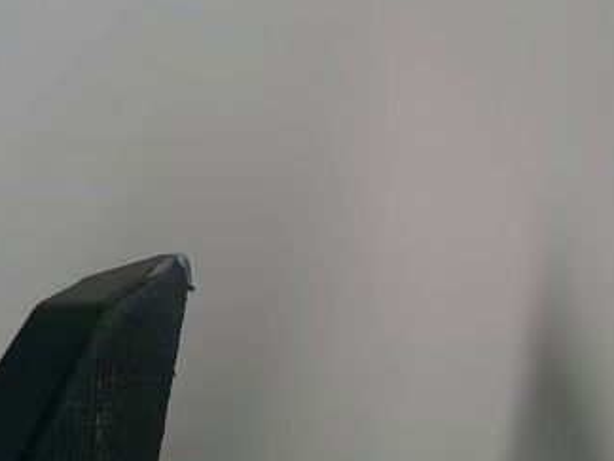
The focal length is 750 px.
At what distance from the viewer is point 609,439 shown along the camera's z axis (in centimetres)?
11.9

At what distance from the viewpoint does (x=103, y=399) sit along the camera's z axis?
0.074 meters

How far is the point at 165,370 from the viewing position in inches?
3.61

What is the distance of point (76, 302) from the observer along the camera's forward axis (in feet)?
0.253

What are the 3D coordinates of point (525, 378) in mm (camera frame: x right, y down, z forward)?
(36, 25, 121)

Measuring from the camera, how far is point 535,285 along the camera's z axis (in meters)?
0.131

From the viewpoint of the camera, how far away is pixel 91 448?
7.1 cm

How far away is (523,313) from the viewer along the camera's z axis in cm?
12.7

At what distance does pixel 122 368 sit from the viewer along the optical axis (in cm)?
7.9

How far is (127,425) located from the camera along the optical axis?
0.260ft
